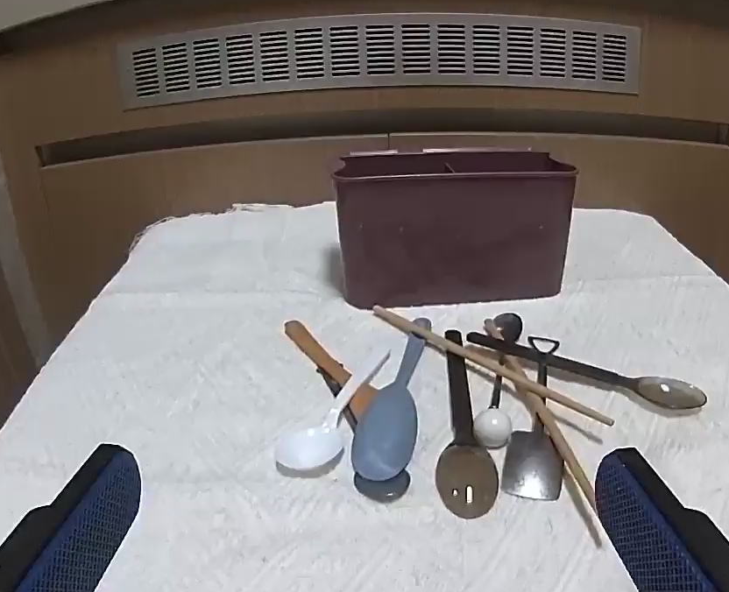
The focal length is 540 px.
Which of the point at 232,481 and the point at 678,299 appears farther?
the point at 678,299

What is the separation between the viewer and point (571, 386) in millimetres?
327

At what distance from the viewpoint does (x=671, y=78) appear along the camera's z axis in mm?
520

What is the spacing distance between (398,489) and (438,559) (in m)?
0.05

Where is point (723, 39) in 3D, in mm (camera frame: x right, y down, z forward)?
(434, -308, 490)

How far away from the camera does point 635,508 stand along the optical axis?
0.09 metres

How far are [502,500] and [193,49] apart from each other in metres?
0.53

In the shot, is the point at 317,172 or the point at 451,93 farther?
the point at 317,172

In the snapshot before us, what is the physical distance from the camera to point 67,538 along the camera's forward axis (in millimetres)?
75

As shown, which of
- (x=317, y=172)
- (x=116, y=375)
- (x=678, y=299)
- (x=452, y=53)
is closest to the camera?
(x=116, y=375)

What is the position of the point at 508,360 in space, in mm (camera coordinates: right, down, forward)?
(95, 43, 345)

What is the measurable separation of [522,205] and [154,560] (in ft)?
1.10

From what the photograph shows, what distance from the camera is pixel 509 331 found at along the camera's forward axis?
0.38 m

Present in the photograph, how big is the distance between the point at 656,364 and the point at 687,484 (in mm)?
115

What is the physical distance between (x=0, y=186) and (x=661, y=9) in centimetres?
84.4

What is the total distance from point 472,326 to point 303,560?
226 mm

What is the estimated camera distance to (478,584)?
0.688 ft

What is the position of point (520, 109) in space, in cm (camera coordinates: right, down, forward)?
(17.4, -20.8, 55.7)

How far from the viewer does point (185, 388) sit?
34.3 cm

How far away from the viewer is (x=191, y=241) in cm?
55.9

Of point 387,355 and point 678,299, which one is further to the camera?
point 678,299

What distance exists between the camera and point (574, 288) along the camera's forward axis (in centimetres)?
43.6

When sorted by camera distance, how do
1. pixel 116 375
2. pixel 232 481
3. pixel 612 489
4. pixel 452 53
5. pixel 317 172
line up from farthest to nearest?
pixel 317 172 → pixel 452 53 → pixel 116 375 → pixel 232 481 → pixel 612 489
